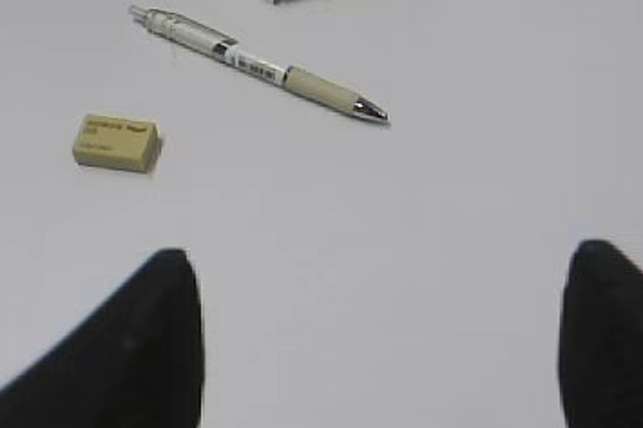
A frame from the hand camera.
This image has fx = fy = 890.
> How far past the fingertips, in the pointing direction, is the eraser seen at column 113, row 142?
26.3 cm along the approach axis.
> Follow the gripper's pointing line: does it get within 5 cm of the pen seen at column 169, row 24?
no
> what's the side-to-side gap from the fingers to the eraser seen at column 113, row 142
About 11.8 cm left.
> What is the projected distance from the fingertips to the pen seen at column 169, row 24 along the approach direction?
Approximately 33.1 cm.
